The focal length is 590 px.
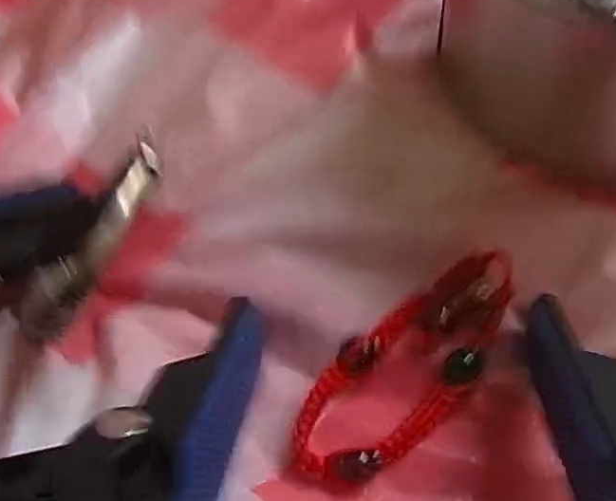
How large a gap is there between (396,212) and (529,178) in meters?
0.04

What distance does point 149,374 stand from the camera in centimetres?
12.2

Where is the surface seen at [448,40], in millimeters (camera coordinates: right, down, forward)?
(38, -58, 151)

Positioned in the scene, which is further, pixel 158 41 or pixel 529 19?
pixel 158 41

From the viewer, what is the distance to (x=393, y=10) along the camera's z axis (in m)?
0.17

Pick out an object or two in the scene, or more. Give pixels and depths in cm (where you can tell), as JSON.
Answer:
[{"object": "round metal tin", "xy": [599, 72], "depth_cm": 11.3}, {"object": "red beaded bracelet", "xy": [406, 367]}]

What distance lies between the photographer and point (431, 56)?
16.4cm

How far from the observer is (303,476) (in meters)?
0.11

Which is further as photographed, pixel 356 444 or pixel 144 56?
pixel 144 56

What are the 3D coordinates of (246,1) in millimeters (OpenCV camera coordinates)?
(-22, -79, 177)

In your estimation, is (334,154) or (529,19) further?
(334,154)

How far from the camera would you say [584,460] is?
3.04 inches

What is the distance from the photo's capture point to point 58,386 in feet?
0.40

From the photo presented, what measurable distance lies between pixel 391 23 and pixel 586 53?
7.6 cm

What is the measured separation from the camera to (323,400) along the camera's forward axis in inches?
4.65

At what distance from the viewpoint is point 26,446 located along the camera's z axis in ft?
0.36

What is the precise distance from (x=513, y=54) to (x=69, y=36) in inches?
6.19
